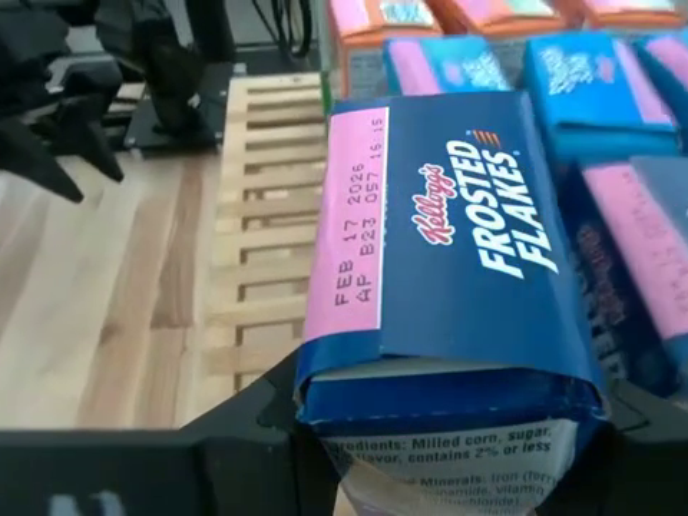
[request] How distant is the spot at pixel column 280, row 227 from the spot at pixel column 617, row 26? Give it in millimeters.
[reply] About 199 millimeters.
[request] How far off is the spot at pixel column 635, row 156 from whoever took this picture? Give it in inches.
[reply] About 4.8 inches.
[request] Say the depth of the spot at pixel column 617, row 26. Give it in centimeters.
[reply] About 19.7 centimeters.
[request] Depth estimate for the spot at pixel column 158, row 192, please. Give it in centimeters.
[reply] About 56.8 centimeters.
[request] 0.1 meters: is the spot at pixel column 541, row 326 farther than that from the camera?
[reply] No.
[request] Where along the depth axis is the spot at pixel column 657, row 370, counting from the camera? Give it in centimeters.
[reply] About 9.2 centimeters.
